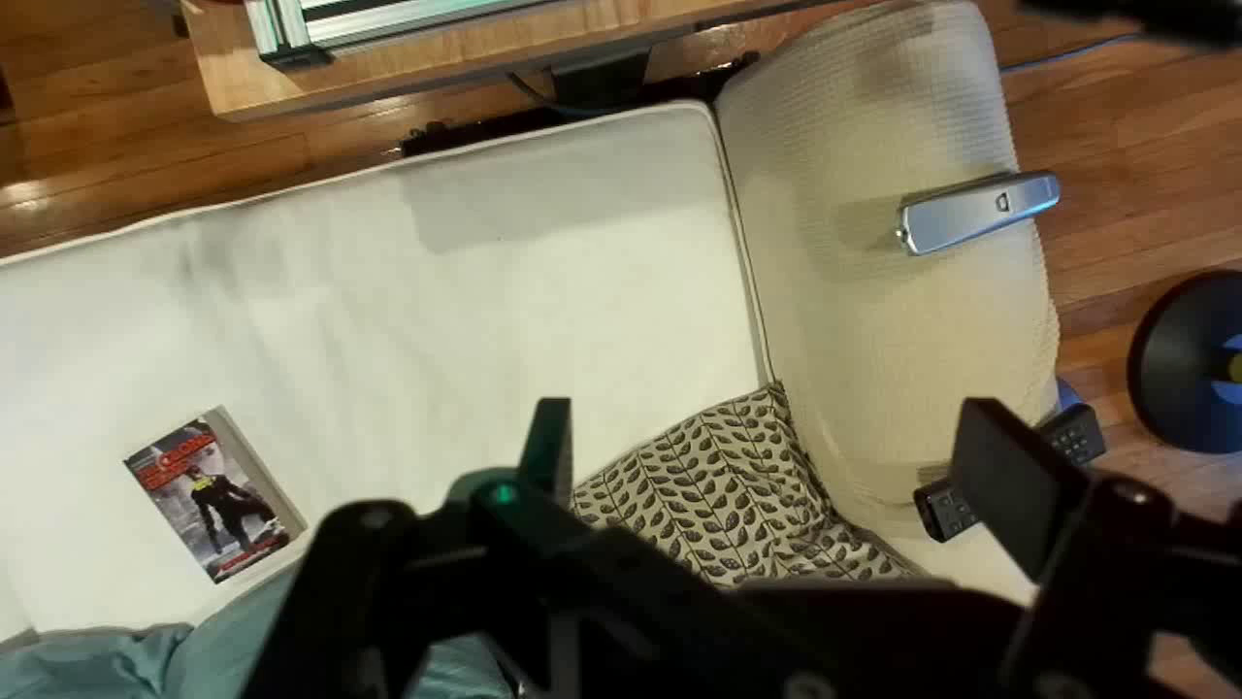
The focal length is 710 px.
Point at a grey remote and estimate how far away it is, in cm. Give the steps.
Position in the image: (979, 213)
Opposite edges: (970, 180), (986, 234)
Apparent size = √((986 - 970)² + (234 - 180)²) = 56 px
Actual size ≈ 4.9 cm
Depth = focal length · actual size / apparent size = 710 · 4.9 / 56 = 62.1 cm
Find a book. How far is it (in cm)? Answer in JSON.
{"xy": [215, 496], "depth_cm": 80.0}
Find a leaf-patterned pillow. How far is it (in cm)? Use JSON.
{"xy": [717, 485], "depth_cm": 76.0}
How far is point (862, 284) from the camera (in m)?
0.67
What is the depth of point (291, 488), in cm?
81.8
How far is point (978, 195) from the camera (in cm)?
61.2
